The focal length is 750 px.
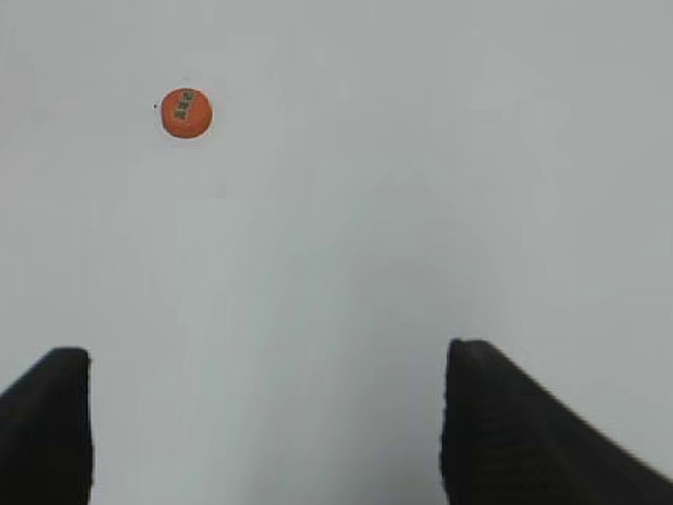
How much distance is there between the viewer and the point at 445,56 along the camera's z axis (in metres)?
0.479

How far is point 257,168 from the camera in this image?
1.421 feet

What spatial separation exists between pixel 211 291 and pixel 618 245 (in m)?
0.222

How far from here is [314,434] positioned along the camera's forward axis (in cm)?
36.8

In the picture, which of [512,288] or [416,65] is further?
[416,65]

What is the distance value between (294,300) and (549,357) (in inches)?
5.20

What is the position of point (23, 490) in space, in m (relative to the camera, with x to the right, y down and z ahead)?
(-0.037, 0.028, 0.088)

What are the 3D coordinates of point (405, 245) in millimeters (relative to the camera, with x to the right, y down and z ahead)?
(38, -4, 417)

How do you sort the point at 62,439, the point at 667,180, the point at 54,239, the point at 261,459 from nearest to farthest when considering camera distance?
the point at 62,439, the point at 261,459, the point at 54,239, the point at 667,180

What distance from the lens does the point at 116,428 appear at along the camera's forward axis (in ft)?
1.185

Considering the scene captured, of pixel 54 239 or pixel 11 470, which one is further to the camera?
pixel 54 239

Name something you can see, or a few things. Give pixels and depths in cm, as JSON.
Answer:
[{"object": "cap", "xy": [185, 111], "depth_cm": 43.1}]

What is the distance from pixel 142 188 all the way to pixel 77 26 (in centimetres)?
13.0

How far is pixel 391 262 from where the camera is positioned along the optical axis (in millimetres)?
413

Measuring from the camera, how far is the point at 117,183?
1.385 ft

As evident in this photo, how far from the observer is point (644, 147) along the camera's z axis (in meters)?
0.457

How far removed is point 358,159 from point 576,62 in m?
0.156

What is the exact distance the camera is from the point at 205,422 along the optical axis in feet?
1.201
